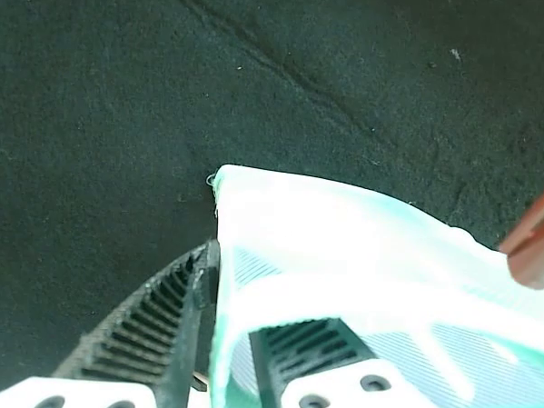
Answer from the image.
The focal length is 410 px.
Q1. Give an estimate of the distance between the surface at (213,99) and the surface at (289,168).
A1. About 6.7 cm

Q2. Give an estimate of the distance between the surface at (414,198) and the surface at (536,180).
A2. About 6.6 cm

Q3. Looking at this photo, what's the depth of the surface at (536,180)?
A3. About 23.4 cm

